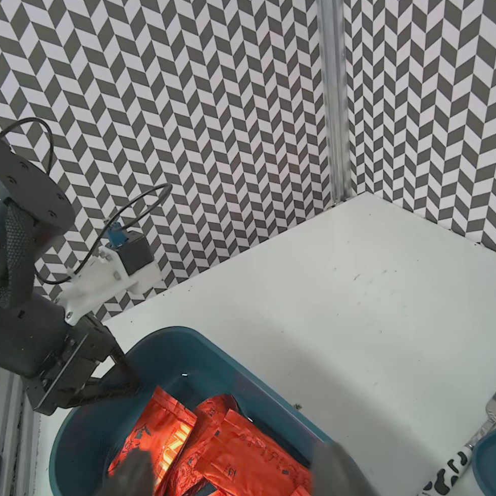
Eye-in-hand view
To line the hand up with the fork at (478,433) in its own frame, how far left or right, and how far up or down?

The alignment correction needed for the fork at (478,433) in gripper coordinates is 260 millimeters right and 198 millimeters down.

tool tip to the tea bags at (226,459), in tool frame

I'd say 15 millimeters right, 181 millimeters down and 124 millimeters forward.

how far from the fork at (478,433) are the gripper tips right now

Looks like 365 millimeters.

